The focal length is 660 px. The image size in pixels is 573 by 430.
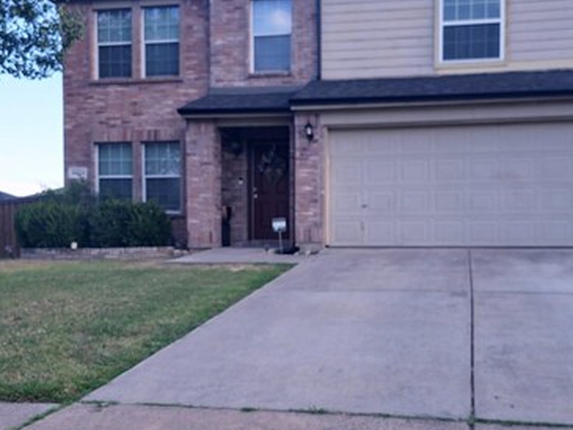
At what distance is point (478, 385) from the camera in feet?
16.1

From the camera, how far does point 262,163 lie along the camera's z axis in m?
16.2

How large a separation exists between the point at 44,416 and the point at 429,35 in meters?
11.6

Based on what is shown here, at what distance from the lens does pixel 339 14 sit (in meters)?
14.5

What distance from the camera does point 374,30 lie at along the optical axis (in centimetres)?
1423

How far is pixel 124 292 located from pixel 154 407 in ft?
15.8

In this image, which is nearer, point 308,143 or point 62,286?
point 62,286

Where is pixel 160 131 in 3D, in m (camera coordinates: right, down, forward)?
(-3.04, -2.03, 16.27)

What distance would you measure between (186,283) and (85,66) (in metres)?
8.94

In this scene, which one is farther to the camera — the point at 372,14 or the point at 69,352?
the point at 372,14

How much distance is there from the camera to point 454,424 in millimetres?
4125

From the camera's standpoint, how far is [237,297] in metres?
8.71

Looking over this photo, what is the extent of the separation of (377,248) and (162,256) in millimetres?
4766

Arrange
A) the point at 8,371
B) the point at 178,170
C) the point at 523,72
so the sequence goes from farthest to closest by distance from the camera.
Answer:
the point at 178,170 > the point at 523,72 > the point at 8,371

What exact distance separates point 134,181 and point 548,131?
9690mm

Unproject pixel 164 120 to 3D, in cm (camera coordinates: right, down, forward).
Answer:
(-297, -230, 1631)

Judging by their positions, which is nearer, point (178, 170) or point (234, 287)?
point (234, 287)

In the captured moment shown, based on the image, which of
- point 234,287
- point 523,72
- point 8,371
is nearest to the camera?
point 8,371

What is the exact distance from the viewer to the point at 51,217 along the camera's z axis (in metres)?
15.2

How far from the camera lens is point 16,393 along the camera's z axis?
16.5 ft

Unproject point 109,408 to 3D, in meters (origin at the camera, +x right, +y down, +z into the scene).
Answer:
(-1.25, 1.38, 4.66)

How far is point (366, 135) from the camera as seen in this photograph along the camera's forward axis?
527 inches

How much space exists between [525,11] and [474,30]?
1047mm
